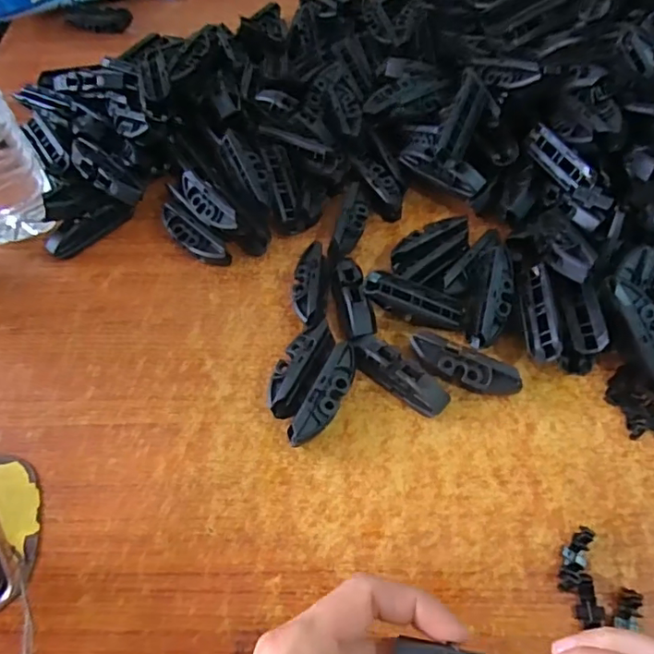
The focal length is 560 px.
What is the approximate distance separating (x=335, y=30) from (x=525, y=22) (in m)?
0.200

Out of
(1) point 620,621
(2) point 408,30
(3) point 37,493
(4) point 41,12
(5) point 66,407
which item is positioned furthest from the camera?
(4) point 41,12

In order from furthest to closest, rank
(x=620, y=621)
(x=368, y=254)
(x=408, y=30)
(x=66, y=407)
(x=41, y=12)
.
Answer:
(x=41, y=12), (x=408, y=30), (x=368, y=254), (x=66, y=407), (x=620, y=621)

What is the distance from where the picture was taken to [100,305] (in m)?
0.398

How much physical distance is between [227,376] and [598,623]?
24.6cm

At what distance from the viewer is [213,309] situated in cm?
39.4

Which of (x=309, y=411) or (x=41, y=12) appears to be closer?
(x=309, y=411)

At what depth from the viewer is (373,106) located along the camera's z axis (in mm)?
478

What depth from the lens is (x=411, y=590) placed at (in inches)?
8.16

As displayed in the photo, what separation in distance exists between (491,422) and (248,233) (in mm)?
213

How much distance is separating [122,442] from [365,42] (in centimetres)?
45.3

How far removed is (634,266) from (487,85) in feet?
0.590

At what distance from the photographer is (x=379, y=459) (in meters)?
0.328

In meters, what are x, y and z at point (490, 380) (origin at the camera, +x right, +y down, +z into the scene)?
(0.099, 0.032, 0.337)

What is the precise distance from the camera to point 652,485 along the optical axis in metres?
0.317

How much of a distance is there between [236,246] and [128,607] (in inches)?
9.82

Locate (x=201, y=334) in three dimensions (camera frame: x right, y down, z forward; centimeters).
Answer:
(-8.6, 0.5, 38.2)

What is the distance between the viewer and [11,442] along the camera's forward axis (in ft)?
1.113

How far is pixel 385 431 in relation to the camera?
338 mm

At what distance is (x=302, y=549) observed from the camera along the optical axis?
0.988 ft

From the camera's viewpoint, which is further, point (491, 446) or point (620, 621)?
point (491, 446)

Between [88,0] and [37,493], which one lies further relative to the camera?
[88,0]

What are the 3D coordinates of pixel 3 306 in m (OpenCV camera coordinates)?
(-0.234, -0.015, 0.402)
